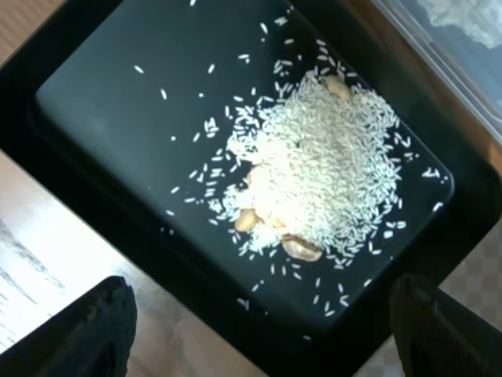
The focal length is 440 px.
The black tray at (77,116), left or right of the fingertips, and how much?
Answer: About 4.4 in to the left.
How far to go forward till I'm level with the black tray at (77,116)?
Answer: That'd be 7.1 in.
